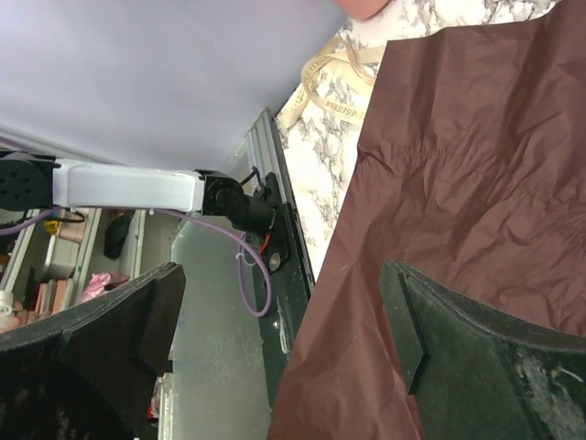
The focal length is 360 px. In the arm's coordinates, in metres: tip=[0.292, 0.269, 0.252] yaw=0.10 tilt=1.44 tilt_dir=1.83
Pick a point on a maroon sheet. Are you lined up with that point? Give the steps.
Maroon sheet: at (467, 192)
Where the gripper would land if lowered vertically: (523, 332)
Gap right in the picture: about -0.012 m
Gap up in the picture: about 0.135 m
Picture right, in the arm's axes = (cos(yaw), sin(yaw)) = (cos(0.10), sin(0.10)) = (0.995, 0.100)
Picture up, in the arm's axes = (-sin(yaw), cos(yaw)) = (-0.100, 0.995)
Move = gap right * picture right + gap up * picture up = -0.012 * (0.995, 0.100) + 0.135 * (-0.100, 0.995) = (-0.025, 0.133) m
New position = tip + move = (0.292, 0.269) + (-0.025, 0.133) = (0.267, 0.402) m
Distance to move = sqrt((-0.025)^2 + 0.133^2) = 0.135 m
Lined up (within 0.02 m)? 0.135 >= 0.02, so no
